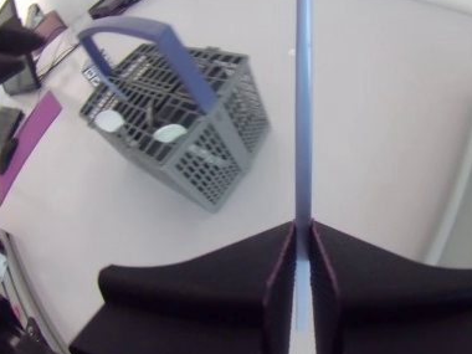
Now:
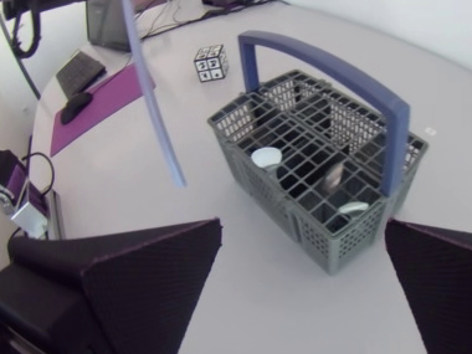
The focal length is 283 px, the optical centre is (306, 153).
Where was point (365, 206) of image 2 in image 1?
[184, 129]
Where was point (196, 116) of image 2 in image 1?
hidden
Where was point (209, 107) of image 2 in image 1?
hidden
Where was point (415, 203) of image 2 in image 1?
[284, 121]
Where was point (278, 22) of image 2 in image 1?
[156, 10]
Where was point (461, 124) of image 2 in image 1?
[328, 37]
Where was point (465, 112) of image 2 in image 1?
[332, 25]
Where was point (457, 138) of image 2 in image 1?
[324, 50]
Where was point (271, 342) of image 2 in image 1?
hidden
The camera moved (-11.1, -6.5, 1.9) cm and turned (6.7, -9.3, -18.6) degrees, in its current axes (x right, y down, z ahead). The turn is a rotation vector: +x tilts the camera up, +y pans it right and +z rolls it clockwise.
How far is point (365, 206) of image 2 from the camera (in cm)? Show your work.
Match in image 1: (184, 129)
Lens distortion: too large to triangulate
Estimated depth ≈ 22.6 cm
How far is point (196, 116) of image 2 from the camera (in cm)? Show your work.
Match in image 1: hidden, so can't triangulate
Estimated depth ≈ 52.8 cm
